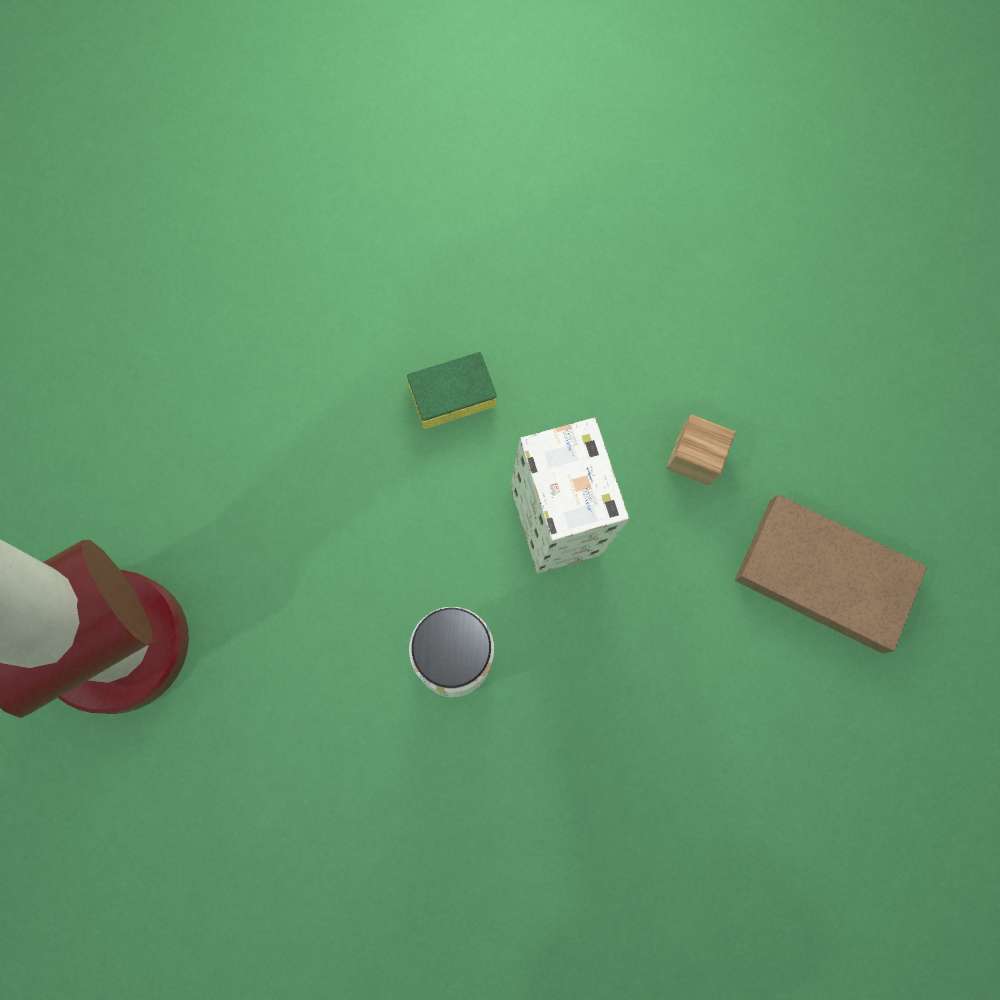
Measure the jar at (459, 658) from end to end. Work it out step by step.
True size ~ 7.6 cm
Endpoints: (421, 620), (482, 681)
Size in pixels = sqrt((482 - 421)**2 + (681 - 620)**2) = 86 px
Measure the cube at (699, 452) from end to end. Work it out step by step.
True size ~ 6.2 cm
Endpoints: (690, 477), (711, 423)
Size in pixels = sqrt((711 - 690)**2 + (477 - 423)**2) = 58 px
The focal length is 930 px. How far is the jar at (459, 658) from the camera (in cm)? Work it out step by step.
Distance from the camera = focal length * true size / size in pixels = 930 * 7.6 / 86 = 82.2 cm
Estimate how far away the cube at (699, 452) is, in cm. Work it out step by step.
Distance from the camera = focal length * true size / size in pixels = 930 * 6.2 / 58 = 99.4 cm
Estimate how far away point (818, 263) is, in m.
1.10
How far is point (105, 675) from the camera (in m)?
0.88
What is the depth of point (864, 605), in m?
0.97
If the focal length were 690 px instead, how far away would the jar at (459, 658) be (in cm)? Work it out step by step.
Distance from the camera = focal length * true size / size in pixels = 690 * 7.6 / 86 = 61.0 cm
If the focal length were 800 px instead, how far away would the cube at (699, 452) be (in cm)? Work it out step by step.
Distance from the camera = focal length * true size / size in pixels = 800 * 6.2 / 58 = 85.5 cm
